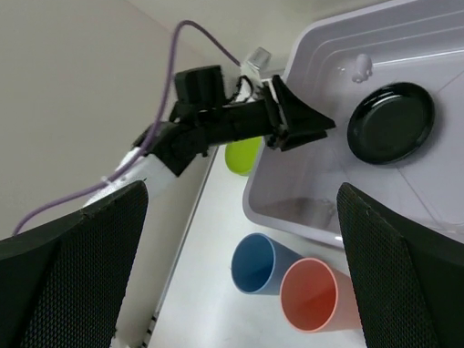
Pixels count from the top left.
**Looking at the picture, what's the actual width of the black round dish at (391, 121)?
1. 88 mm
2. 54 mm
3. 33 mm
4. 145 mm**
4. 145 mm

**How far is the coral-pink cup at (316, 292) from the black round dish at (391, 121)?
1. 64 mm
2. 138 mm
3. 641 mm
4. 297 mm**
4. 297 mm

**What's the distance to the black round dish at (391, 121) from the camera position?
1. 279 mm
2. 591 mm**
2. 591 mm

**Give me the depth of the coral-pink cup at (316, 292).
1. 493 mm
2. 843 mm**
1. 493 mm

